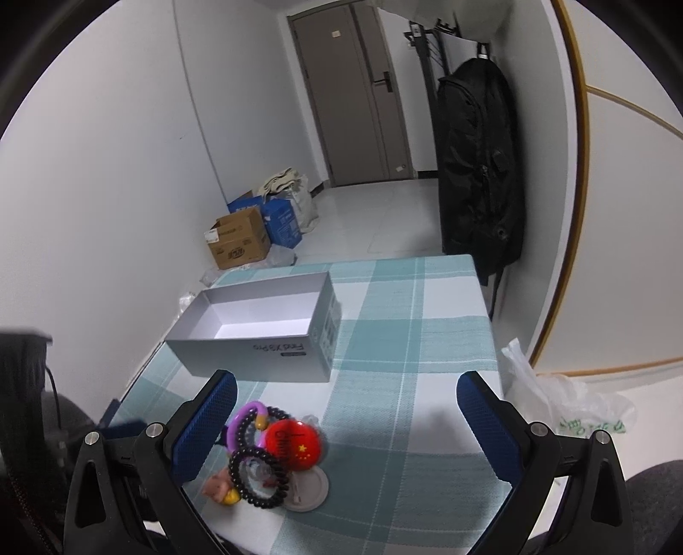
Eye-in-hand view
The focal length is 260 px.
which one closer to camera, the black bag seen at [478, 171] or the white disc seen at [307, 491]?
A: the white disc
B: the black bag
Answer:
A
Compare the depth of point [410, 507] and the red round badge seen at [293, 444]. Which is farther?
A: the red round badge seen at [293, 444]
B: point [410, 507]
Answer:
A
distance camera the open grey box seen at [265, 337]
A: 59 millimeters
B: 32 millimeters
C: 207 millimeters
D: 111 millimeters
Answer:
C
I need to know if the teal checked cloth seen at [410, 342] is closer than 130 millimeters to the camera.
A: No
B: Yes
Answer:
A
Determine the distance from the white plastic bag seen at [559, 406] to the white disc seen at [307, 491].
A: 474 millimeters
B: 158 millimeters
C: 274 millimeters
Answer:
A
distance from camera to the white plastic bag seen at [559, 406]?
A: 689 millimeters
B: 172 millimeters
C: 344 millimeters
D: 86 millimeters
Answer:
C
